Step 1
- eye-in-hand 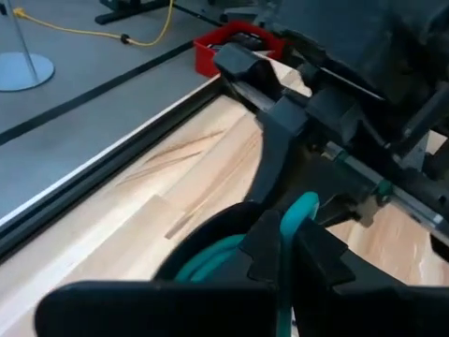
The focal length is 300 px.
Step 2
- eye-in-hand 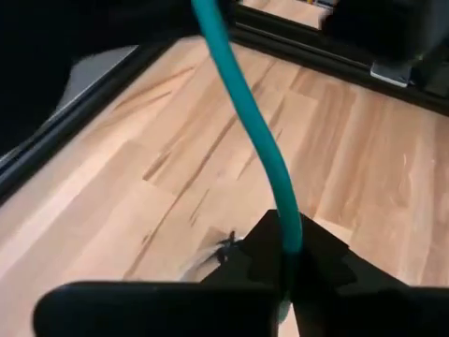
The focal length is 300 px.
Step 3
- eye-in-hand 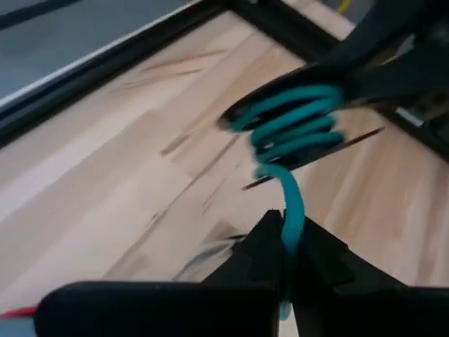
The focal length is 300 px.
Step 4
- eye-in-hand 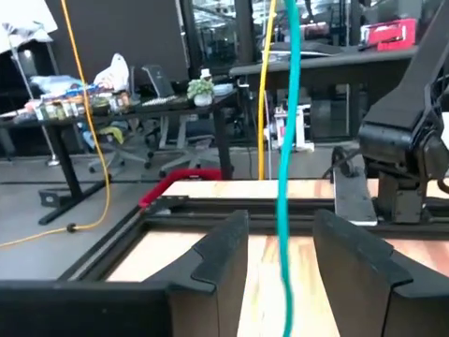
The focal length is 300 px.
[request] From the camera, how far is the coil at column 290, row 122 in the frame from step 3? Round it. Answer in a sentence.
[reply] The coil at column 290, row 122 in the frame from step 3 is at a depth of 0.12 meters.
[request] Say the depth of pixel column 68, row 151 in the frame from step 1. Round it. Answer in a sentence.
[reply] Pixel column 68, row 151 in the frame from step 1 lies at roughly 1.45 meters from the camera.
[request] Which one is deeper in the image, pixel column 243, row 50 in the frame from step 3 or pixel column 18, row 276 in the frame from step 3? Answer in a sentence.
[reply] Given pixel column 18, row 276 in the frame from step 3 and pixel column 243, row 50 in the frame from step 3, the farther one from the lens is pixel column 243, row 50 in the frame from step 3.
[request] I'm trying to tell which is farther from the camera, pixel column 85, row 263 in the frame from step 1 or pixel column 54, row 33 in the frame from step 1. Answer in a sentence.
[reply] Between pixel column 85, row 263 in the frame from step 1 and pixel column 54, row 33 in the frame from step 1, the one lying at greater depth is pixel column 54, row 33 in the frame from step 1.
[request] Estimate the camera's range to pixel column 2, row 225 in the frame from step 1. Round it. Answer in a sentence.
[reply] The depth of pixel column 2, row 225 in the frame from step 1 is 0.29 meters.
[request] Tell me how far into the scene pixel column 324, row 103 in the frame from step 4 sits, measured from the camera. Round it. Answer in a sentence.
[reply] Relative to the camera, pixel column 324, row 103 in the frame from step 4 sits at a depth of 3.25 meters.
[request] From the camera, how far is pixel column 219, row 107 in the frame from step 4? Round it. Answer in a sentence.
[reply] The distance from the camera to pixel column 219, row 107 in the frame from step 4 comes out to 1.79 meters.
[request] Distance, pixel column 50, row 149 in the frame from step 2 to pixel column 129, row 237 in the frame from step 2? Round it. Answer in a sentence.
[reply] distance from pixel column 50, row 149 in the frame from step 2 to pixel column 129, row 237 in the frame from step 2 is roughly 0.13 meters
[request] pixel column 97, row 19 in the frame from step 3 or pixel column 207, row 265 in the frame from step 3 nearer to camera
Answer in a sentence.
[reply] In the comparison between pixel column 97, row 19 in the frame from step 3 and pixel column 207, row 265 in the frame from step 3, the closer to the camera is pixel column 207, row 265 in the frame from step 3.
